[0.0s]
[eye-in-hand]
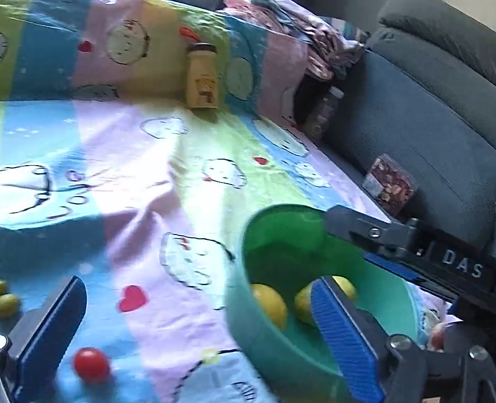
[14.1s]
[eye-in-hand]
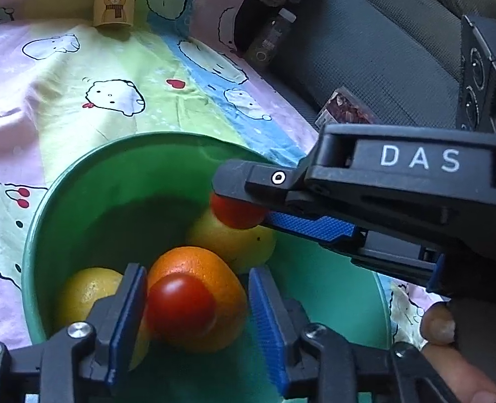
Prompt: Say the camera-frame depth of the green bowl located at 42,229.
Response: 10.2 cm

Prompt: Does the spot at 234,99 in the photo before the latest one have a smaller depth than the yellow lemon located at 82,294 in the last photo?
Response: no

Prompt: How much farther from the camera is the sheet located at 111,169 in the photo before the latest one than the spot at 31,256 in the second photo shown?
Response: 26.5 cm

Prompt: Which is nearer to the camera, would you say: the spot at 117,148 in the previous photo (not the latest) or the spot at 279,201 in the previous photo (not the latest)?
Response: the spot at 117,148 in the previous photo (not the latest)

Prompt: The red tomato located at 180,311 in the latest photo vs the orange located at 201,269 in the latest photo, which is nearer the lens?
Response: the red tomato

